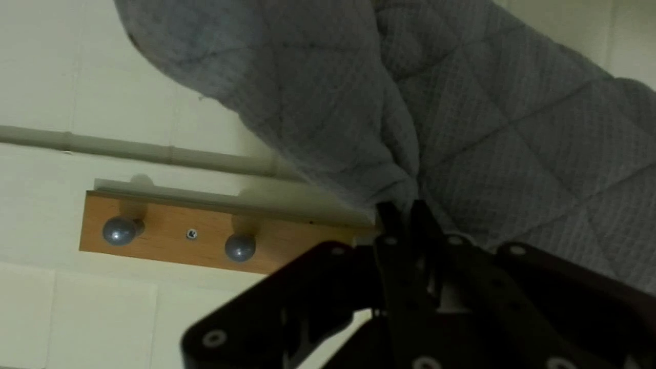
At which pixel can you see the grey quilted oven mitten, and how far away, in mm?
<451, 117>, 187 millimetres

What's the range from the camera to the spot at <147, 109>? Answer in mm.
~293 millimetres

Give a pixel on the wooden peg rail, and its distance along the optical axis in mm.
<205, 244>, 268 millimetres

